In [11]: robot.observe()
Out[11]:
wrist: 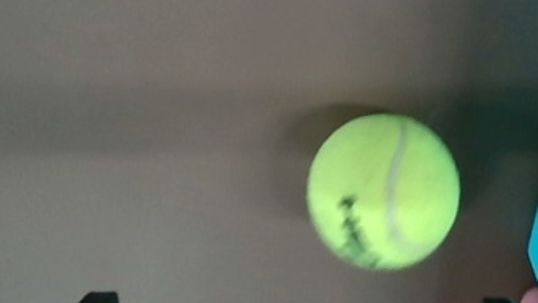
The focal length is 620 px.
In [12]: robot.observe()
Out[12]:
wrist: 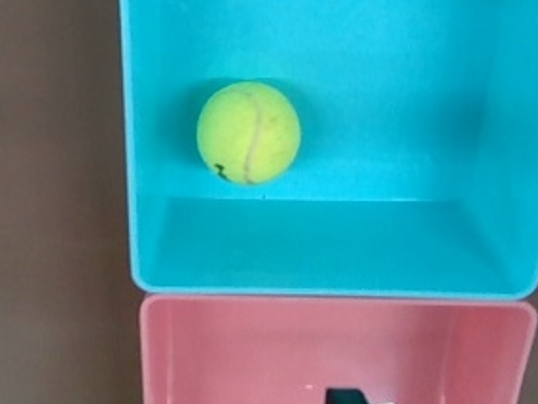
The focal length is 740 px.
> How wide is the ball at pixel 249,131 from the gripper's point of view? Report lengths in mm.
I'd say 65 mm.
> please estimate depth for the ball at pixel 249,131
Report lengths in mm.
Estimated at 444 mm.
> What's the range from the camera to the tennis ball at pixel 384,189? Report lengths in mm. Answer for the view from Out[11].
Somewhere near 250 mm.
